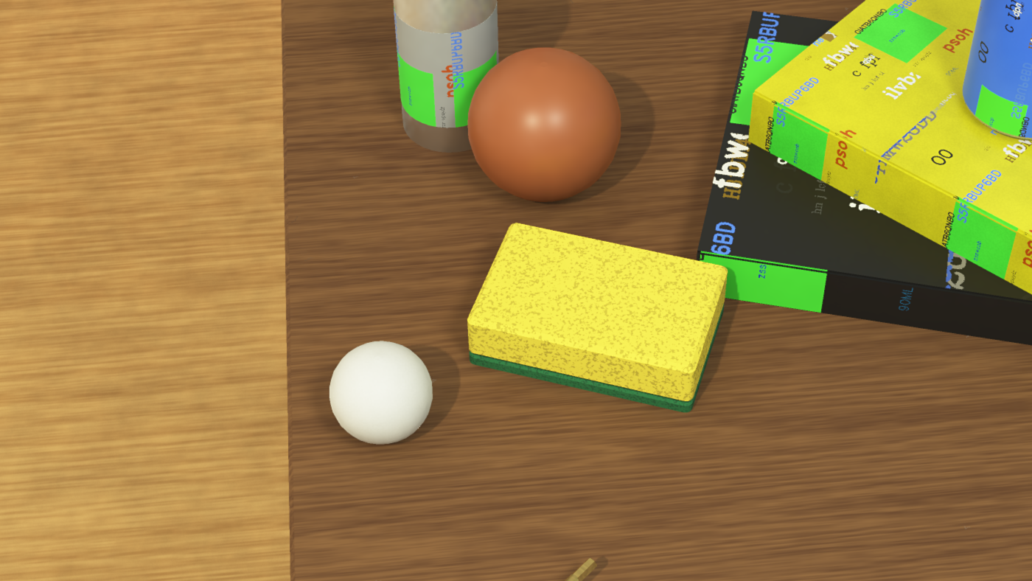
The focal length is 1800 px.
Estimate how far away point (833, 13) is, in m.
0.89
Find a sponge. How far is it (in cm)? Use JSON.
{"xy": [598, 316], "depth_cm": 71.2}
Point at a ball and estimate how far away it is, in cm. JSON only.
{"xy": [380, 392], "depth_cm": 67.5}
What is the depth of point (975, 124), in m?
0.75
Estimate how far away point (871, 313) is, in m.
0.74
